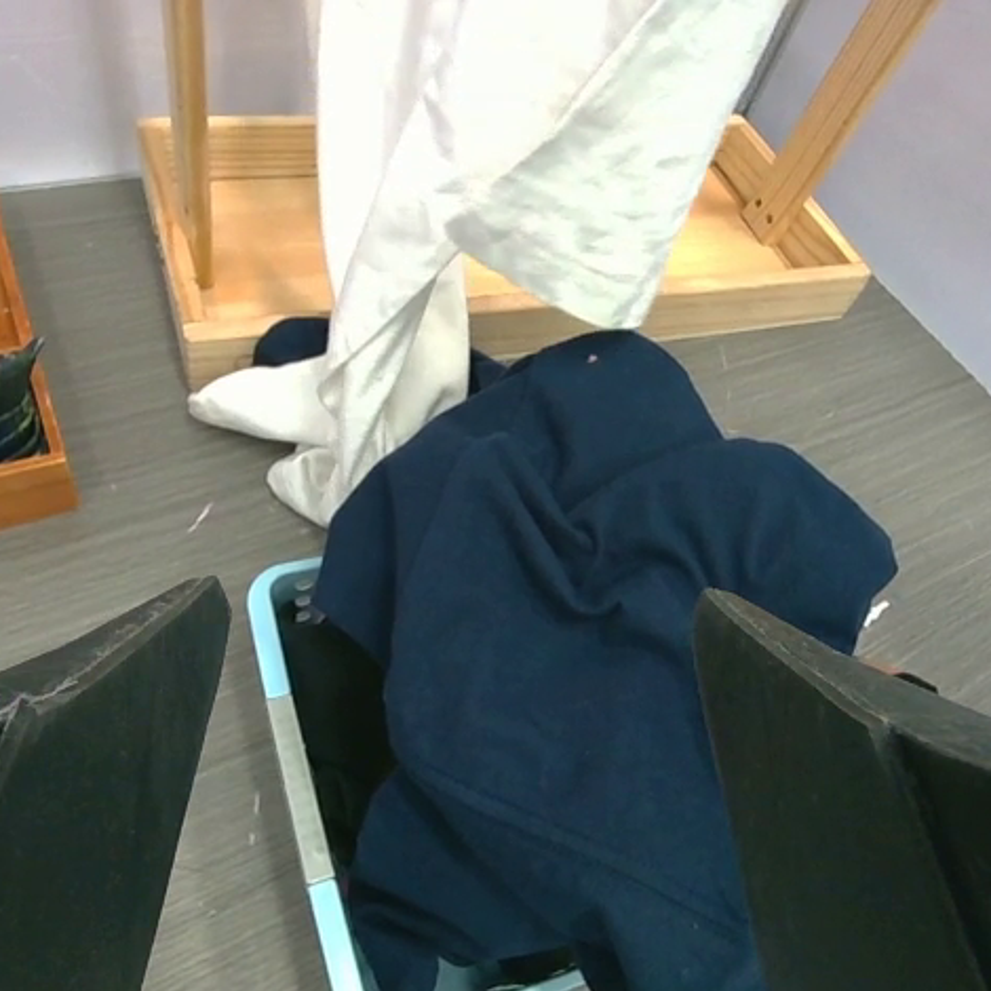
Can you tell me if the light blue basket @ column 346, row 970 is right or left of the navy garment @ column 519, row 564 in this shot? left
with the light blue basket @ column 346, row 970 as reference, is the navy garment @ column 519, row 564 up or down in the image up
